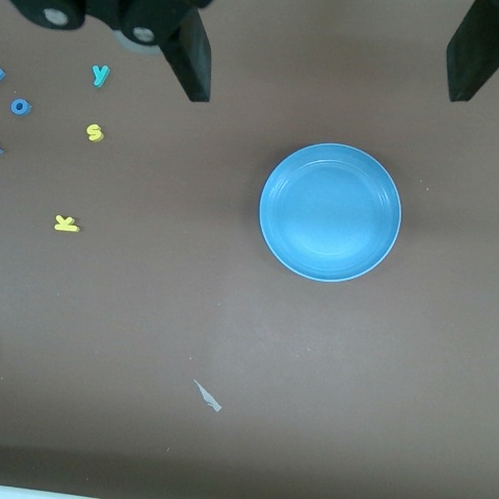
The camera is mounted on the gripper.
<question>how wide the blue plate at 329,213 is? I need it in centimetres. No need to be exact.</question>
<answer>20</answer>
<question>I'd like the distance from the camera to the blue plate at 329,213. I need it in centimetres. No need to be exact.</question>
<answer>58</answer>
